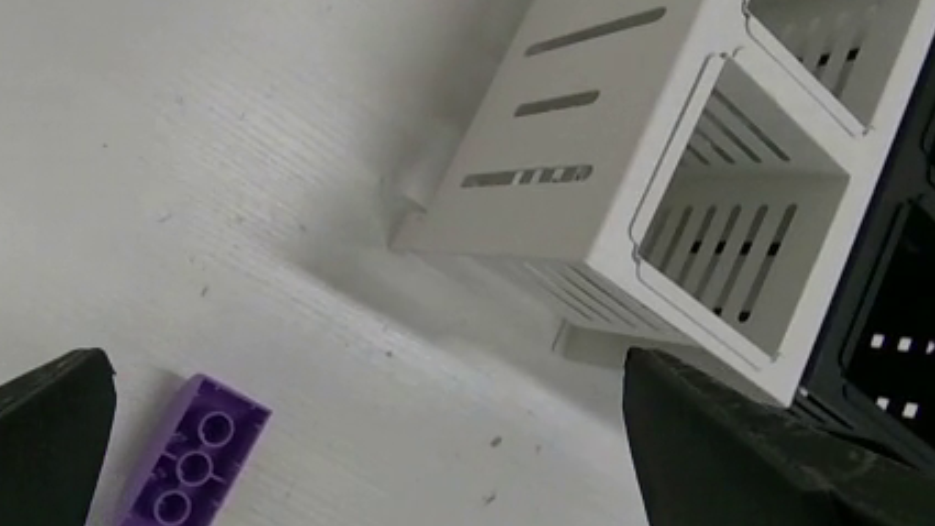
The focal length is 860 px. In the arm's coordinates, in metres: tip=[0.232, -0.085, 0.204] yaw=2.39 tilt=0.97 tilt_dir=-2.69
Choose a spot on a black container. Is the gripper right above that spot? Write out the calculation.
Black container: pixel (905, 359)
Spot straight below the gripper: (140, 313)
Gap right in the picture ≈ 0.308 m
Gap up in the picture ≈ -0.027 m
Picture right, in the arm's axes = (cos(yaw), sin(yaw)) = (cos(2.39), sin(2.39)) = (-0.731, 0.683)
Picture up, in the arm's axes = (-sin(yaw), cos(yaw)) = (-0.683, -0.731)
Move = gap right × picture right + gap up × picture up = 0.308 × (-0.731, 0.683) + (-0.027) × (-0.683, -0.731) = (-0.207, 0.230) m
Target = tip + move = (0.232, -0.085) + (-0.207, 0.230) = (0.025, 0.145) m
Distance to move = √((-0.207)² + 0.230²) = 0.309 m
Lined up (within 0.02 m)? 0.309 ≥ 0.02, so no
